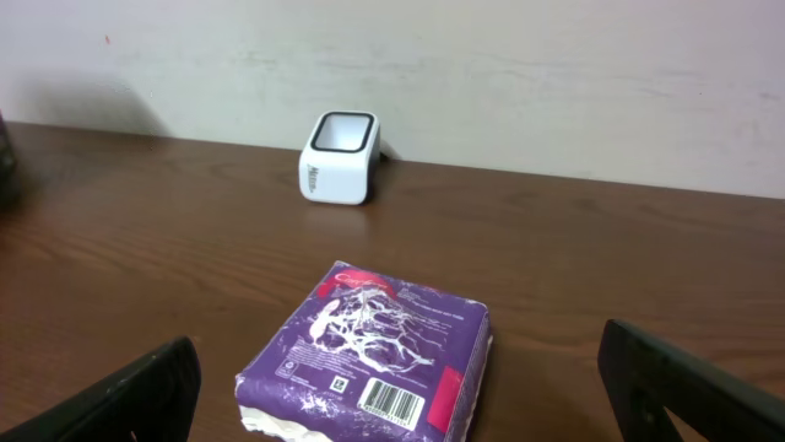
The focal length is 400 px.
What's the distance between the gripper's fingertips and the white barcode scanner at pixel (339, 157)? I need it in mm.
That's about 391 millimeters.
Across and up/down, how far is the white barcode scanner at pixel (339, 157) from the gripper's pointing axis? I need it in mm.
Shift 61 millimeters to the left and 57 millimeters down.
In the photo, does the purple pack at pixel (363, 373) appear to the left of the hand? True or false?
True
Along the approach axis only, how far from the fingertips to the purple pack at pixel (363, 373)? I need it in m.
0.092 meters.
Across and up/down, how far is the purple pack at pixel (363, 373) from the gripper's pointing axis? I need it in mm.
The sideways and vertical offset from the gripper's axis to the purple pack at pixel (363, 373) is 14 millimeters to the left and 97 millimeters down.
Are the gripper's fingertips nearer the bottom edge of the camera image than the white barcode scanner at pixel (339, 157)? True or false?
True.
